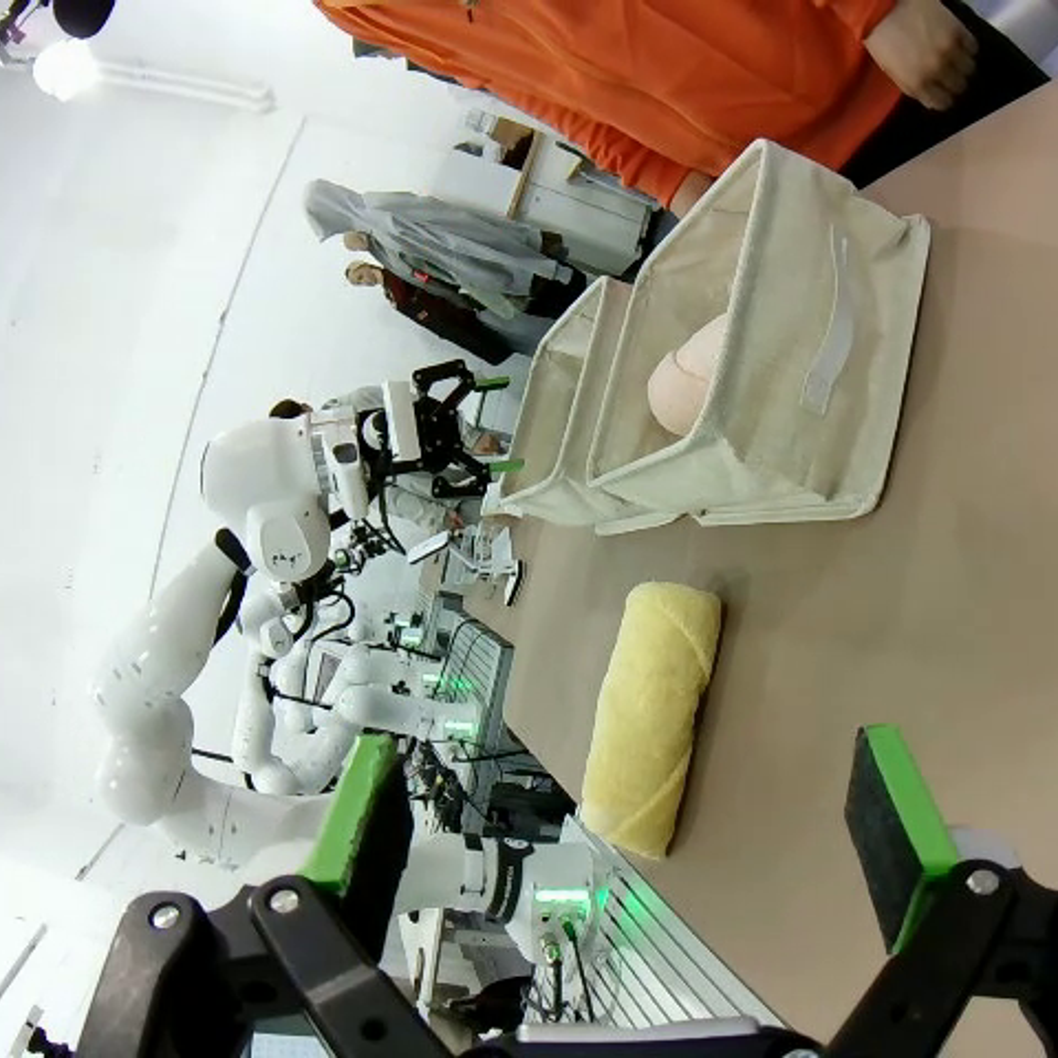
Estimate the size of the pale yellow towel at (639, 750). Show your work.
Physical size ≈ 21.1 cm
Edges: (617, 845), (680, 585)
Apparent size = sqrt((680 - 617)^2 + (845 - 585)^2) = 268 px
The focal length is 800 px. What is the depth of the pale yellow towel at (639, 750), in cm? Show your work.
Distance from the camera = focal length * physical size / apparent size = 800 * 21.1 / 268 = 63.0 cm
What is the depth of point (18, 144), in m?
3.75
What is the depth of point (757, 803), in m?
0.53
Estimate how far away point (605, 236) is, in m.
4.23
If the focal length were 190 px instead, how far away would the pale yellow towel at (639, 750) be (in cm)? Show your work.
Distance from the camera = focal length * physical size / apparent size = 190 * 21.1 / 268 = 15.0 cm
